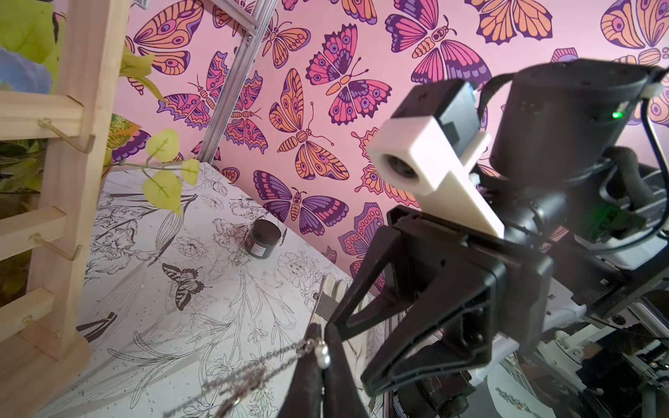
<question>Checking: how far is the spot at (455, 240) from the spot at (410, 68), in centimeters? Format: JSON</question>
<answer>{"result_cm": 57.3}</answer>
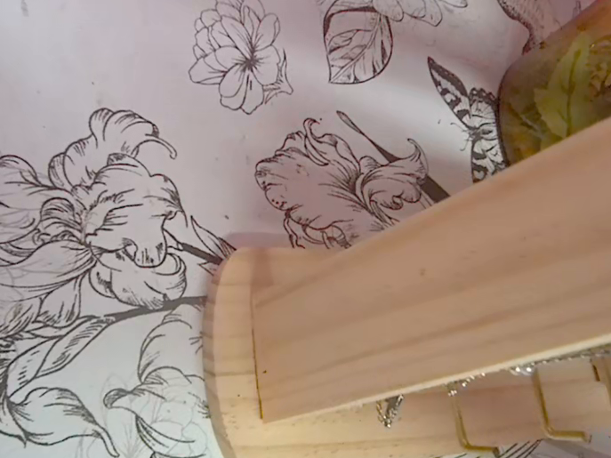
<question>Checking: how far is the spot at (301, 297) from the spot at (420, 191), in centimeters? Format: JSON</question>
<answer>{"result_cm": 13.6}</answer>
